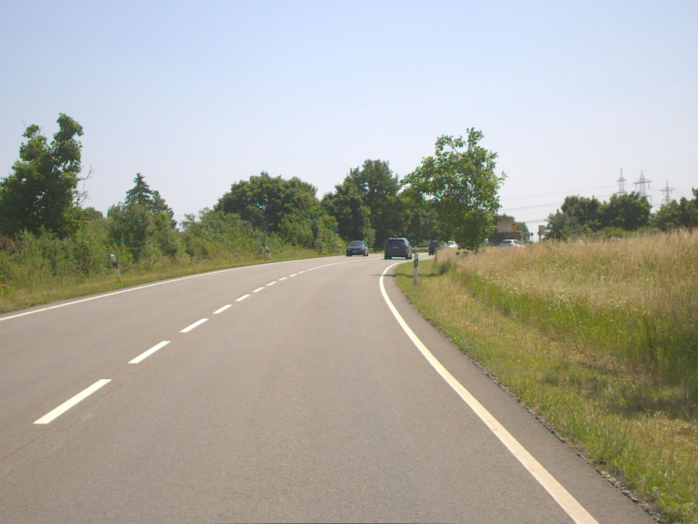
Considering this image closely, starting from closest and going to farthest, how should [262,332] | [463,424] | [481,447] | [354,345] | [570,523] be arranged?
[570,523] < [481,447] < [463,424] < [354,345] < [262,332]

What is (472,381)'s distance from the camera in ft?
52.2

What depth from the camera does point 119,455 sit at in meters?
10.3

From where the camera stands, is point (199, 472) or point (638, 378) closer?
point (199, 472)

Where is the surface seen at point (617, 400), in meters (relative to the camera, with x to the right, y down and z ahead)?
(2.59, 1.32, 14.43)

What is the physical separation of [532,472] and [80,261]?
42.2 meters

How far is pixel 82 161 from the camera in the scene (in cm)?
5614

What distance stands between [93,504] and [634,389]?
7.89 meters

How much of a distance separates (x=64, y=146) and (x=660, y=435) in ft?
153

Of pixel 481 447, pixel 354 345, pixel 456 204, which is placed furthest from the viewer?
pixel 456 204

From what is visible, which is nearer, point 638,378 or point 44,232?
point 638,378

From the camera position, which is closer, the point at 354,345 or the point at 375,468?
the point at 375,468

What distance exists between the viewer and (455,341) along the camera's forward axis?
21624mm

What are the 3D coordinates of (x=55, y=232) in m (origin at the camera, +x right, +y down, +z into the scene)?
(-11.03, -1.08, 55.93)

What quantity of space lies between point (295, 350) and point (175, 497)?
11.0m

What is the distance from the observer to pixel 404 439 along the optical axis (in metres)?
11.2

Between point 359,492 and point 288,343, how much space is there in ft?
39.6

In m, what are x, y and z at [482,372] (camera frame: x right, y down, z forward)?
(1.52, 1.24, 16.96)

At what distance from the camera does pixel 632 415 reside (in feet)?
43.0

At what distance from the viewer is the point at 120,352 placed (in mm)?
19175

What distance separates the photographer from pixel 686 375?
1631cm

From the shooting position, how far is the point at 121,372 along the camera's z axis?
16374mm

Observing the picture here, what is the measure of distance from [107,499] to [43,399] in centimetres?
530
